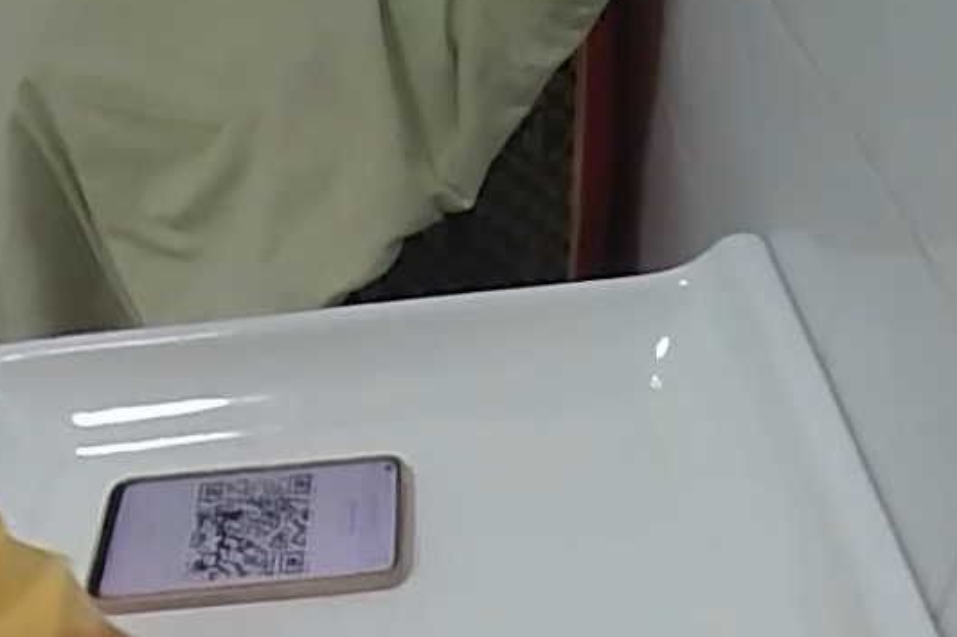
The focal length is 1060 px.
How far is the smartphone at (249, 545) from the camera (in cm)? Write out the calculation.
Edges: (95, 549), (413, 518)
Real size across the line of sight ~ 16.4 cm
Size in pixels = sqrt((413 - 95)**2 + (549 - 518)**2) = 320 px
Distance = focal length * real size / size in pixels = 1060 * 16.4 / 320 = 54.3 cm
